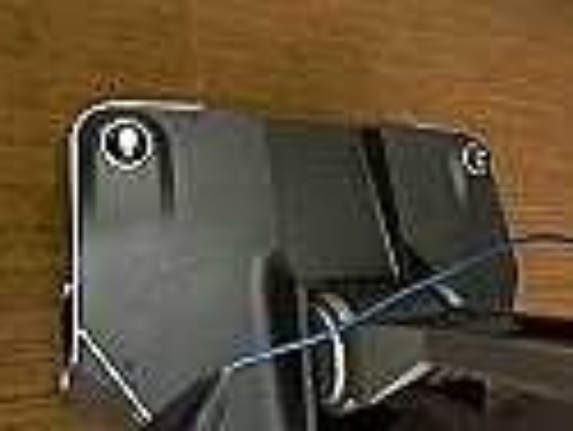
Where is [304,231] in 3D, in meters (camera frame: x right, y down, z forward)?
(0.025, 0.022, 0.559)

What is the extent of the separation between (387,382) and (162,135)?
35.5 centimetres

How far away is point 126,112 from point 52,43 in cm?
36.6

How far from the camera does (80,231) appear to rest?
0.427 m

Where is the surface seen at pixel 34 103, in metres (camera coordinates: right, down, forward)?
(-0.409, -0.183, 0.677)

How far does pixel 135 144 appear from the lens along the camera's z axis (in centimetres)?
45.4

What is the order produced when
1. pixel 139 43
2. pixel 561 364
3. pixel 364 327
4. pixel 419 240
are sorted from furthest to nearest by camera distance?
pixel 139 43
pixel 419 240
pixel 364 327
pixel 561 364

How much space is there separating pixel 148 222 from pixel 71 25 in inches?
19.28

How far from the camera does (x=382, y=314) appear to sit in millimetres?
424

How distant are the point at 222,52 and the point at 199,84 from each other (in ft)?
0.267

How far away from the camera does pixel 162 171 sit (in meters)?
0.474

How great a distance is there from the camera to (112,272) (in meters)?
0.431

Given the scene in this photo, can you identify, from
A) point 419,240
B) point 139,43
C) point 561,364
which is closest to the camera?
point 561,364

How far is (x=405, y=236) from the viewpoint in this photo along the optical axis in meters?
0.591

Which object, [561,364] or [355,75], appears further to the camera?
[355,75]

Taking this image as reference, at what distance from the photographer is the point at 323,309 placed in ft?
1.442

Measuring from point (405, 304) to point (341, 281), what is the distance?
11.6 centimetres

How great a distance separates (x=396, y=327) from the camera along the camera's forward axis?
36.3cm

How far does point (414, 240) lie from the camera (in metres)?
0.596

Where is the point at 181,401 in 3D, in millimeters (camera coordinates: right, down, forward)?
(-28, 49, 109)

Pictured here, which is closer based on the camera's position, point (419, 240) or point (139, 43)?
point (419, 240)

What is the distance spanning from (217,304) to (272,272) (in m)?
0.073
